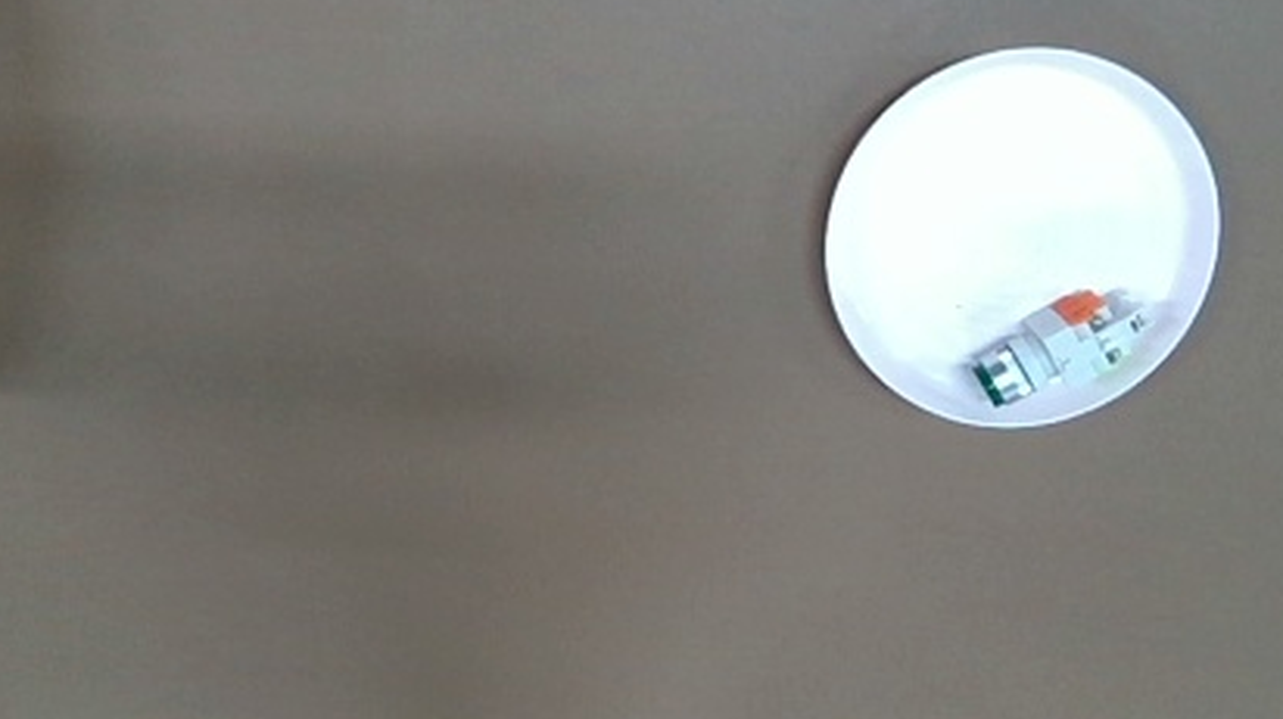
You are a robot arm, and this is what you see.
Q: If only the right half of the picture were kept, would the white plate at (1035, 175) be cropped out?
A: No.
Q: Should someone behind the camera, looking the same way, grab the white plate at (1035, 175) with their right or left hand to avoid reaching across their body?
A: Right.
